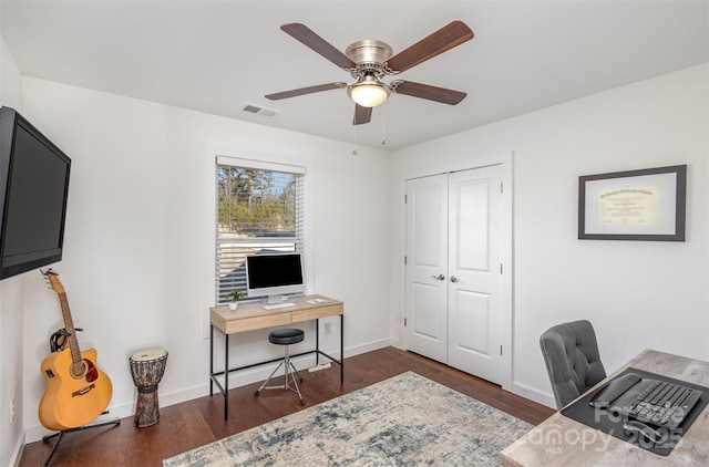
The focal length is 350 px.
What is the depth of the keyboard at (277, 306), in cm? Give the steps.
Endpoints: (263, 308), (295, 303)
Actual size ≈ 29.2 cm
Size in pixels = √((295 - 263)² + (308 - 303)²) = 32 px
Depth = focal length × actual size / size in pixels = 350 × 29.2 / 32 = 319.4 cm
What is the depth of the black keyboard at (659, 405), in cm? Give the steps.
Endpoints: (624, 411), (702, 392)
Actual size ≈ 32.2 cm
Size in pixels = √((702 - 624)² + (411 - 392)²) = 80 px
Depth = focal length × actual size / size in pixels = 350 × 32.2 / 80 = 140.9 cm
